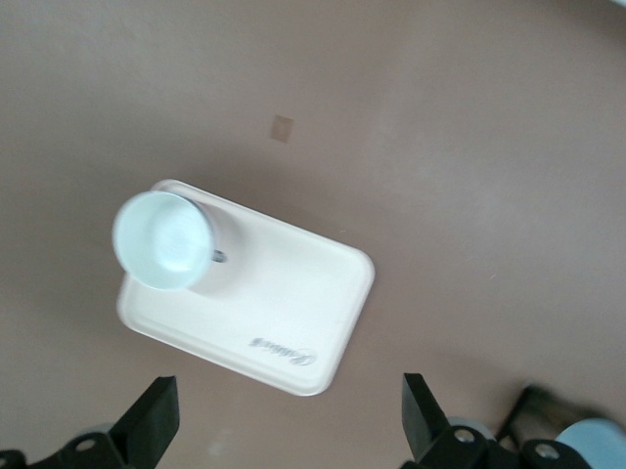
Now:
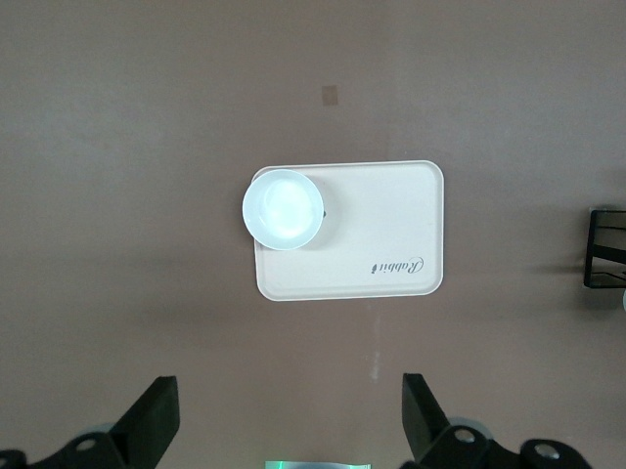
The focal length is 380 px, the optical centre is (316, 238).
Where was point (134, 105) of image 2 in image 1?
[50, 41]
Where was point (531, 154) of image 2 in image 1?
[486, 295]
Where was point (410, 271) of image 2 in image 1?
[294, 361]
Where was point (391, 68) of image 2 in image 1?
[365, 128]
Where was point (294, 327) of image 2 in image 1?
[145, 365]
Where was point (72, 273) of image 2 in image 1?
out of view
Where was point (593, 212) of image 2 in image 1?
[527, 389]
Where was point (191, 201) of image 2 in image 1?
[79, 180]
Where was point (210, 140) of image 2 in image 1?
[125, 120]
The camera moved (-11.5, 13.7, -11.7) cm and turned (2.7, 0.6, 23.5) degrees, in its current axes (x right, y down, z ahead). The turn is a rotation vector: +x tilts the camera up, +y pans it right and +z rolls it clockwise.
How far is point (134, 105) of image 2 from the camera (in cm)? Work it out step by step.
Same point in image 1: (50, 41)
Lens distortion: small
Corrected for the turn = (50, 41) rotated by (-2.7, -0.6, -23.5) degrees = (-4, 182)
Parallax in x = -4 − 134 = -138 px
Pixels from centre = -4 − 316 = -320 px
Depth = (focal length × move right − pixels from centre × move ahead) ÷ parallax = (380 × (-11.5) − (-320) × (-11.7)) ÷ (-138) = (-4370 − 3744) ÷ (-138) = -8114 ÷ (-138) = 58.8 cm
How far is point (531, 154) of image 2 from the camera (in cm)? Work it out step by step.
Same point in image 1: (486, 295)
Lens distortion: small
Corrected for the turn = (486, 295) rotated by (-2.7, -0.6, -23.5) degrees = (494, 241)
Parallax in y = 241 − 154 = 87 px
Pixels from centre = 241 − 238 = 3 px
Depth = (focal length × move down − pixels from centre × move ahead) ÷ parallax = (380 × 13.7 − 3 × (-11.7)) ÷ 87 = (5206 − (-35.1)) ÷ 87 = 5241.1 ÷ 87 = 60.2 cm
